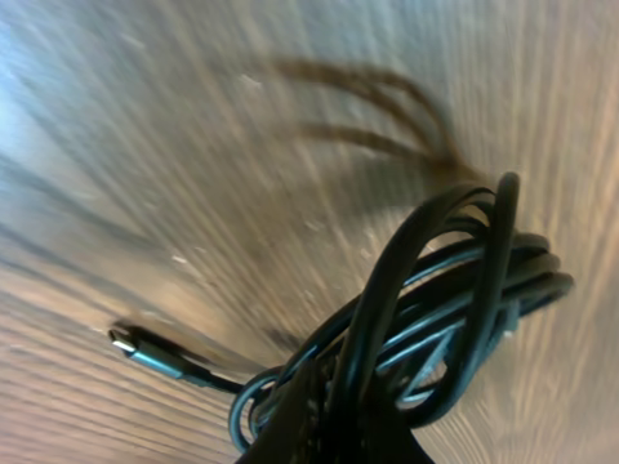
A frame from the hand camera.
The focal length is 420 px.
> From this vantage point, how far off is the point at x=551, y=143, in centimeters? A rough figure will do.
around 13 cm
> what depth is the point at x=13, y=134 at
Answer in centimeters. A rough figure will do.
around 9 cm
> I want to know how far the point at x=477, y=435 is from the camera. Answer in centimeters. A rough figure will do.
around 33 cm
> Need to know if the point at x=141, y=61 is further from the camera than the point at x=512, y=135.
no
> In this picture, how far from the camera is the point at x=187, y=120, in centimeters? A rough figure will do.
around 10 cm
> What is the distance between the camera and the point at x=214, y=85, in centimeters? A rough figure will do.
around 10 cm
